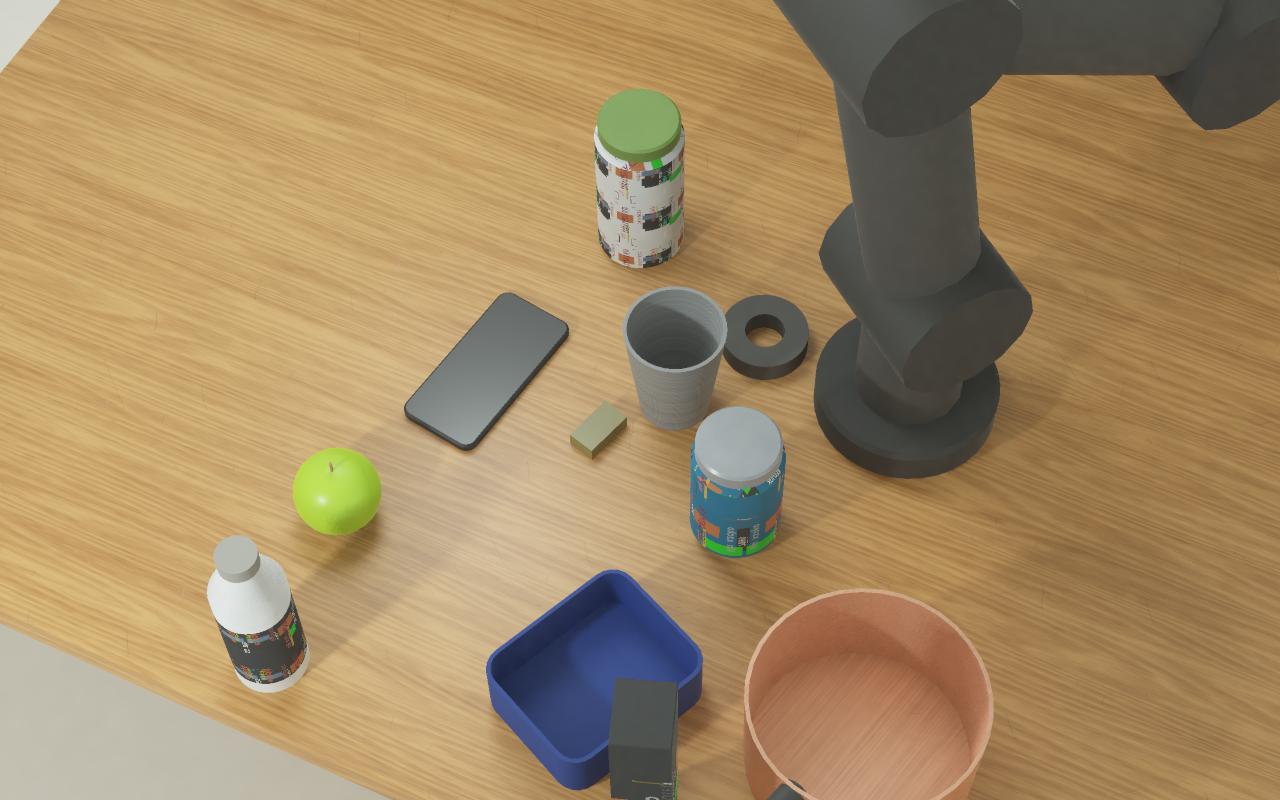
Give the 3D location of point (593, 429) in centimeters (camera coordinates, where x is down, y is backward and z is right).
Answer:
(2.3, -168.1, -3.6)

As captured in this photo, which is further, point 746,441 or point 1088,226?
point 1088,226

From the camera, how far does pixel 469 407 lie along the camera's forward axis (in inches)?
66.92

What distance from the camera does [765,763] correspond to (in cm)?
144.4

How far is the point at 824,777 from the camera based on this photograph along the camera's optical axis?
60.28 inches

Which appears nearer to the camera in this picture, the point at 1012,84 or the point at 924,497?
the point at 924,497

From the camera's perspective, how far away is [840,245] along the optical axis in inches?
61.32

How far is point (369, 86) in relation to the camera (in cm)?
189.4

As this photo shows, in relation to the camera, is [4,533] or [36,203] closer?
[4,533]

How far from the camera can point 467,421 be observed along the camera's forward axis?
66.64 inches

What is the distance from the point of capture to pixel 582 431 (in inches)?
66.16

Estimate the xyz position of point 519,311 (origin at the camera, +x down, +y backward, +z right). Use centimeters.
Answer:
(-7.2, -175.0, -9.8)

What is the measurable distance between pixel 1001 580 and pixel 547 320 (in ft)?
1.38

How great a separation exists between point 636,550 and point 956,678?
0.27 metres

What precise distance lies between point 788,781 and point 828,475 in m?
0.31

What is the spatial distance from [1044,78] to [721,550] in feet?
1.85

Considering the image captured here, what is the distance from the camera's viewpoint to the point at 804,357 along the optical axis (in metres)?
1.73

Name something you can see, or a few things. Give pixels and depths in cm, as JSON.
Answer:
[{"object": "jar", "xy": [737, 482], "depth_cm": 153.8}]
